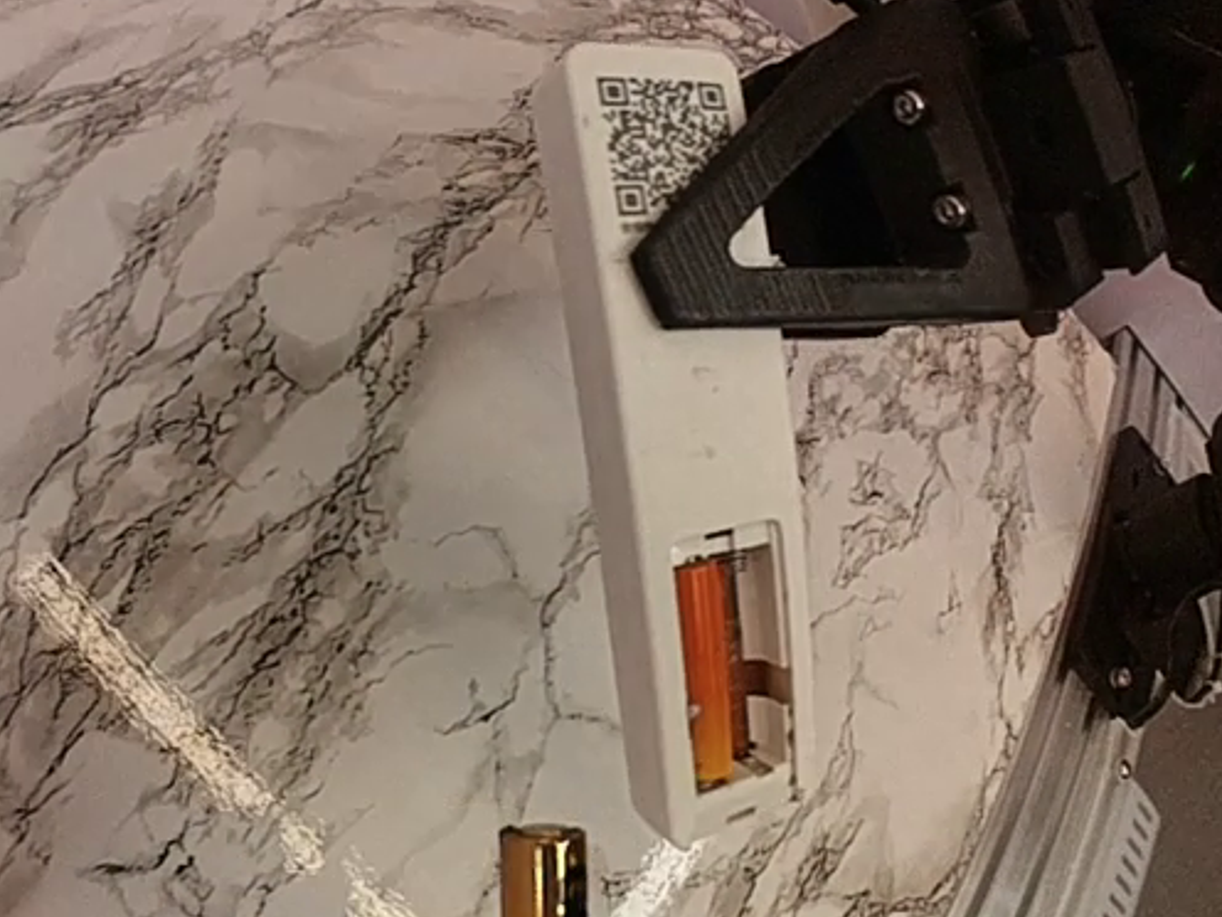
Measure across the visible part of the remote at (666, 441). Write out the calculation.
Real span ≈ 3.8 cm
Edge pixels: (585, 453), (792, 423)
Apparent span = √((792 − 585)² + (453 − 423)²) = 209 px
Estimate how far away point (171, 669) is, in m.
0.226
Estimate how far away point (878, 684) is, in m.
0.306
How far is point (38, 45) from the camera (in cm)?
28.1
